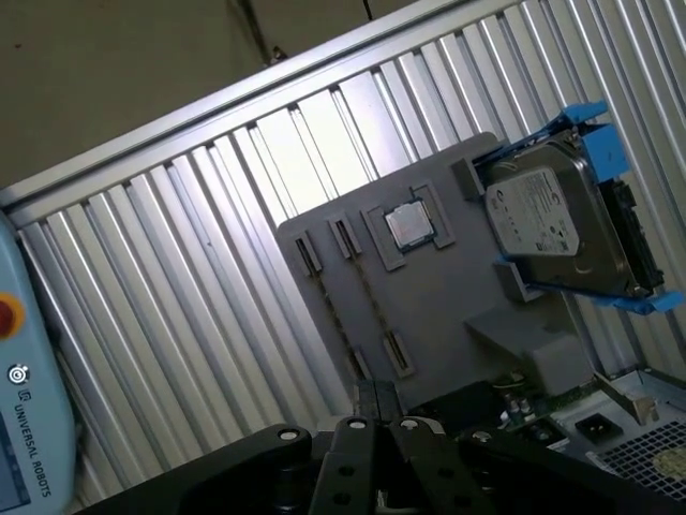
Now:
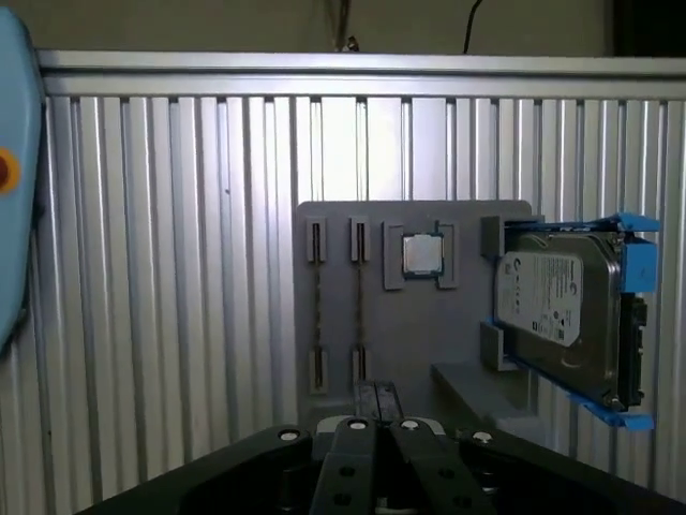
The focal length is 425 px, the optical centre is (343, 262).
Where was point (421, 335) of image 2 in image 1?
[442, 298]
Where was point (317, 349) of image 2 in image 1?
[350, 352]
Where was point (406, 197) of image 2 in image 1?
[374, 178]
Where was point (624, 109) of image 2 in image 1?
[547, 4]
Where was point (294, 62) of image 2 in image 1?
[217, 101]
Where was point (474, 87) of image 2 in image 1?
[390, 48]
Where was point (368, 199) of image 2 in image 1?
[338, 195]
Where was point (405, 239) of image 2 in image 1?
[387, 217]
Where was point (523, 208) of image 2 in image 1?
[486, 140]
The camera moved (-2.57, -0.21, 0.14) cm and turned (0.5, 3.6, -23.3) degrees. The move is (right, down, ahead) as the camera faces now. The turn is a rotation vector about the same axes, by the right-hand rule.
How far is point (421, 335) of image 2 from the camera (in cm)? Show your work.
Match in image 1: (442, 298)
Lens distortion: small
Without the rotation = (442, 298) rotated by (-0.5, -3.6, 23.3) degrees = (392, 332)
Parallax in x = 392 − 421 = -29 px
Pixels from centre = 392 − 343 = 49 px
Depth = (focal length × move right − pixels from centre × move ahead) ÷ parallax = (425 × (-2.57) − 49 × 0.14) ÷ (-29) = (-1092.25 − 6.86) ÷ (-29) = -1099.11 ÷ (-29) = 37.9 cm
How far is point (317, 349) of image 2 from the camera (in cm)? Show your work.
Match in image 1: (350, 352)
Lens distortion: small
Without the rotation = (350, 352) rotated by (-0.5, -3.6, 23.3) degrees = (287, 346)
Parallax in x = 287 − 317 = -30 px
Pixels from centre = 287 − 343 = -56 px
Depth = (focal length × move right − pixels from centre × move ahead) ÷ parallax = (425 × (-2.57) − (-56) × 0.14) ÷ (-30) = (-1092.25 − (-7.84)) ÷ (-30) = -1084.41 ÷ (-30) = 36.1 cm
